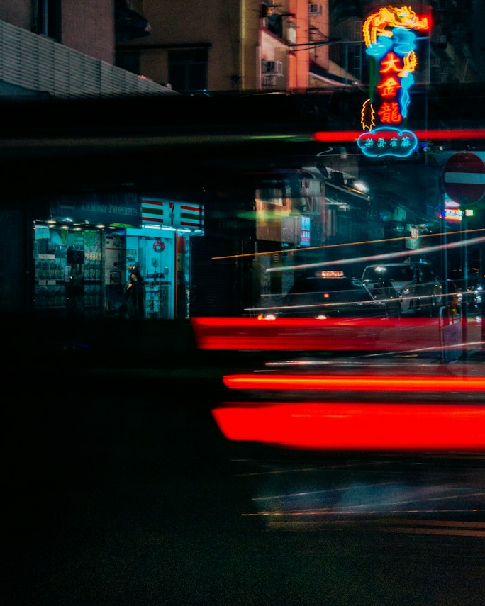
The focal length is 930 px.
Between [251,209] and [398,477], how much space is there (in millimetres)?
2704

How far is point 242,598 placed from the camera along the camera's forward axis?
496 centimetres

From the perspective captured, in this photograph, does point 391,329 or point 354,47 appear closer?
point 391,329

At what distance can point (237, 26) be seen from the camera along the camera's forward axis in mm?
30274

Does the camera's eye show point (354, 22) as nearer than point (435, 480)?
No

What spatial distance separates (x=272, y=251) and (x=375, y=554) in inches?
172

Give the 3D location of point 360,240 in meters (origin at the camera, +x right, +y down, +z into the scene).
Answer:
(1.58, -0.83, 12.42)

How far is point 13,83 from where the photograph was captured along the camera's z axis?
17006mm

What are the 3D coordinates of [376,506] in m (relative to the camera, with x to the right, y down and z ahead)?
(1.00, 1.52, 6.97)

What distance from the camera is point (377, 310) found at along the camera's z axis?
1623cm

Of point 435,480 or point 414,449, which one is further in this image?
point 414,449

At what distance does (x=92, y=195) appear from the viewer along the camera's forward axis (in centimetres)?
858

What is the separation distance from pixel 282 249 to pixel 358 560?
4.70m

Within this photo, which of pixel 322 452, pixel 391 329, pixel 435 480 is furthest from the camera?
pixel 391 329

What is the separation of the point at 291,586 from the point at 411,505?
2108 millimetres

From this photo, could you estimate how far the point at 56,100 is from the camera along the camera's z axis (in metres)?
8.27

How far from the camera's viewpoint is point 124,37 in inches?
1123

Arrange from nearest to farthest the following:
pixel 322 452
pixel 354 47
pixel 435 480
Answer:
pixel 435 480, pixel 322 452, pixel 354 47

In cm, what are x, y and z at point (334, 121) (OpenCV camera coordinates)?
(85, -168, 862)

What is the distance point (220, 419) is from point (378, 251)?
3.25m

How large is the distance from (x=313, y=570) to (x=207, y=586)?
26.2 inches

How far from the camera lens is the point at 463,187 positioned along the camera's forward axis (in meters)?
13.6

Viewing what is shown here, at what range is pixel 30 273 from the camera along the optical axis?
8.98m
